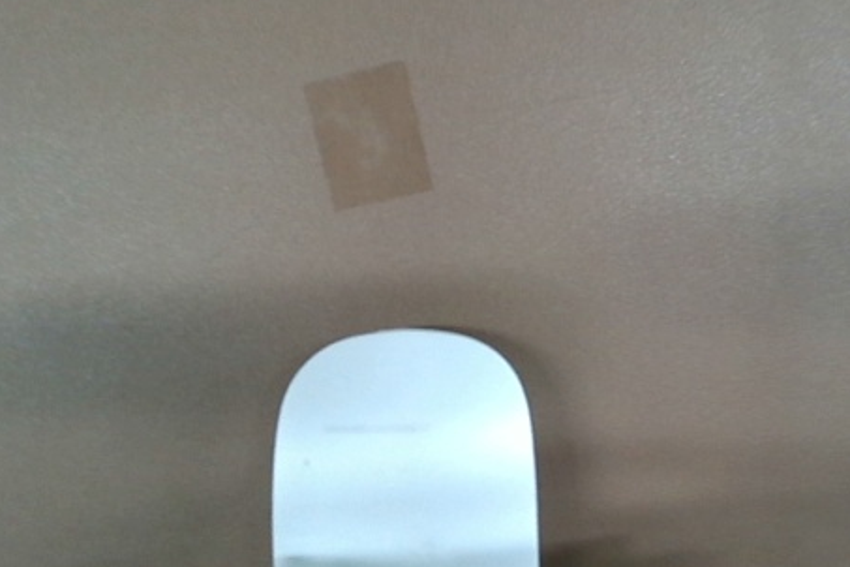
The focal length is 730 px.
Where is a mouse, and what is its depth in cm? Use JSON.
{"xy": [406, 455], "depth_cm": 16.0}
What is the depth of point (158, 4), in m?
0.162
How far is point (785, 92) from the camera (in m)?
0.164
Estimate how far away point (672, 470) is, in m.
0.174
